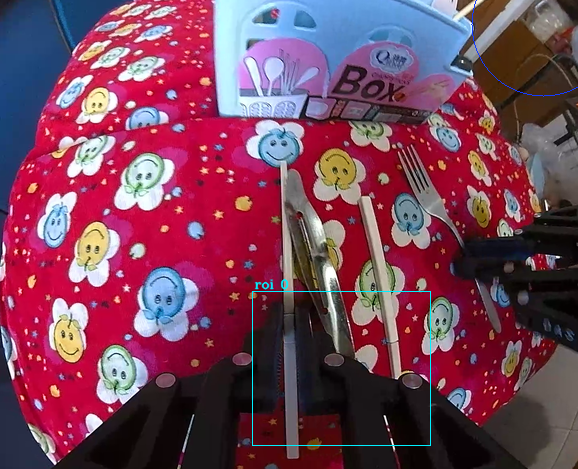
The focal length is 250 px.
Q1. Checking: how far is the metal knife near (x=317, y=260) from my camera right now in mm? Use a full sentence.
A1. The camera depth at the metal knife near (x=317, y=260) is 135 mm.

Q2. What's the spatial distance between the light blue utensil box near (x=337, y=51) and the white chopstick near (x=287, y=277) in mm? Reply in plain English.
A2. Straight-line distance, the light blue utensil box near (x=337, y=51) to the white chopstick near (x=287, y=277): 129 mm.

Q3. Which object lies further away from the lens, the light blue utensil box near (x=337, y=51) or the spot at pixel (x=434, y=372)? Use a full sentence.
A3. Checking the light blue utensil box near (x=337, y=51) against the spot at pixel (x=434, y=372), the farther from the camera turns out to be the spot at pixel (x=434, y=372).

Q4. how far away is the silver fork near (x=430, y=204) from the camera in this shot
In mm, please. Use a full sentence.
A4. By my estimate, the silver fork near (x=430, y=204) is 162 mm from the camera.

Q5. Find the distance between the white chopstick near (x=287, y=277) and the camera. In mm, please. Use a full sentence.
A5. The camera depth at the white chopstick near (x=287, y=277) is 131 mm.

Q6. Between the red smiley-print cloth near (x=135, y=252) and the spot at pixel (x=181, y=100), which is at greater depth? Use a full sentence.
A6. Of the red smiley-print cloth near (x=135, y=252) and the spot at pixel (x=181, y=100), the camera is farther from the spot at pixel (x=181, y=100).

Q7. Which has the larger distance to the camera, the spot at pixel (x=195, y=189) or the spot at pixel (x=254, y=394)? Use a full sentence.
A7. For the spot at pixel (x=195, y=189) versus the spot at pixel (x=254, y=394), the deeper object is the spot at pixel (x=195, y=189).

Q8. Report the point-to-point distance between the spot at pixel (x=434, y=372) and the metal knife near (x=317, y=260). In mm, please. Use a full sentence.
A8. A string stretched from the spot at pixel (x=434, y=372) to the metal knife near (x=317, y=260) would measure 114 mm.

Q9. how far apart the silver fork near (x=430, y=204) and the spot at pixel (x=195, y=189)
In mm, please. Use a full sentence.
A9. The direct distance between the silver fork near (x=430, y=204) and the spot at pixel (x=195, y=189) works out to 159 mm.

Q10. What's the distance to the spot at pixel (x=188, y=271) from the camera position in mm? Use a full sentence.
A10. The camera is separated from the spot at pixel (x=188, y=271) by 124 mm.

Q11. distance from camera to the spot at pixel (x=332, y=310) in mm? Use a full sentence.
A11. The camera depth at the spot at pixel (x=332, y=310) is 129 mm.

